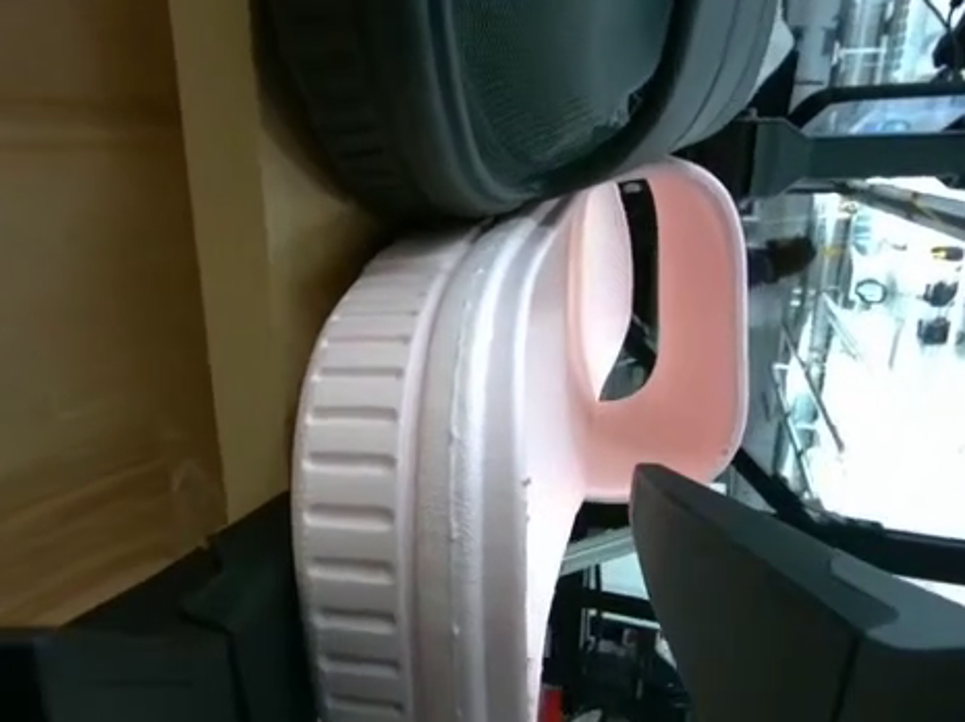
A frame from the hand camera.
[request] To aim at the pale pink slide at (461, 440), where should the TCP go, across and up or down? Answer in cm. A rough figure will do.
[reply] Shift 1 cm left and 2 cm up.
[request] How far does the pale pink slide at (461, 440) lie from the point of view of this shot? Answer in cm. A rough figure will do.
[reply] 7 cm, roughly.
